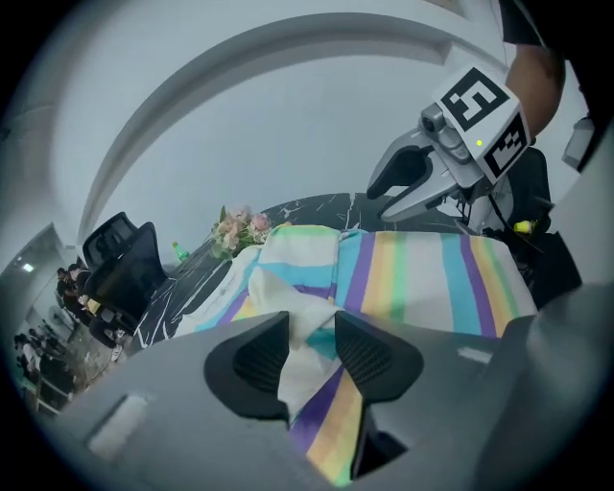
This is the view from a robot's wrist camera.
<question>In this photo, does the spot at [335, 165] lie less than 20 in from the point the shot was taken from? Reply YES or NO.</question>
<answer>NO.</answer>
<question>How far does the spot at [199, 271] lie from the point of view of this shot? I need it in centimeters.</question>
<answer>Looks like 32.3 cm.</answer>
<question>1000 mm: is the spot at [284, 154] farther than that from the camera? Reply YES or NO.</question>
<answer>NO.</answer>
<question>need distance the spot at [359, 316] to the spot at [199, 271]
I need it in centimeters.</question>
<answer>Roughly 40.2 cm in a straight line.</answer>
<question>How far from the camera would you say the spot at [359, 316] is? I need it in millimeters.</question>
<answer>I'd say 81 mm.</answer>
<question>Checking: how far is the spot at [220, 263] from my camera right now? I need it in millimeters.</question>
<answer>Maybe 328 mm.</answer>
